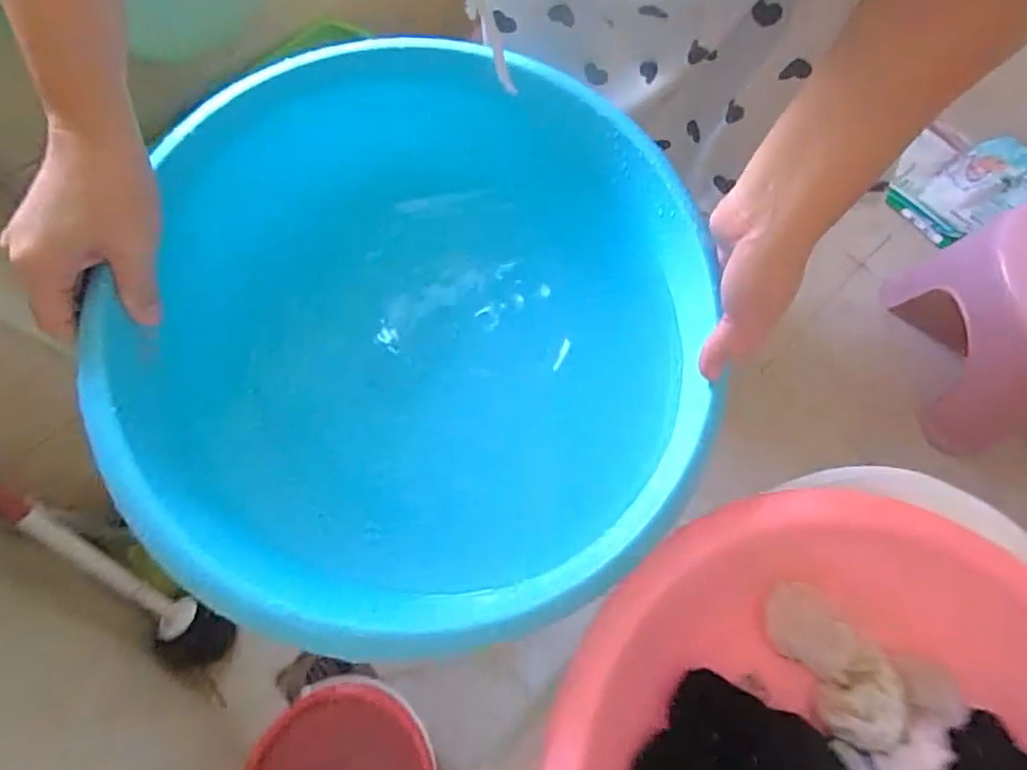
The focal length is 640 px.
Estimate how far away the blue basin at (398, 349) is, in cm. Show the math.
Endpoints: (78, 390), (722, 390)
Real size ≈ 45.5 cm
Size in pixels = 722 - 78 = 644 px
Distance = focal length · real size / size in pixels = 640 · 45.5 / 644 = 45.2 cm
